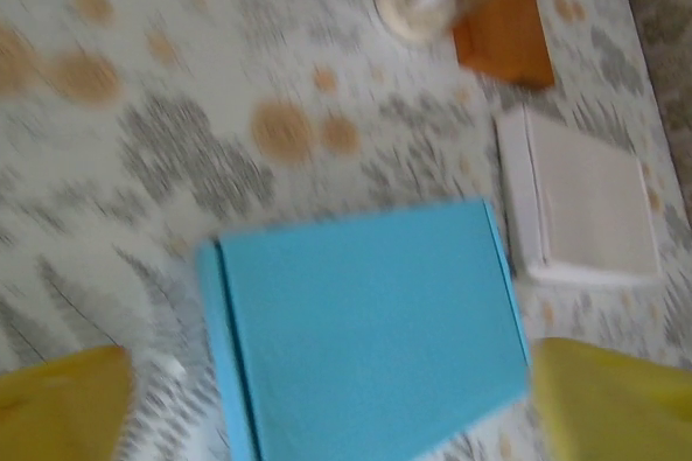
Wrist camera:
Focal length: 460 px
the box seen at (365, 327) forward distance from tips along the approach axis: 4 in
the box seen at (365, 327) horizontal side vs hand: right
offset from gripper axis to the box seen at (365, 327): right 1 in, down 3 in
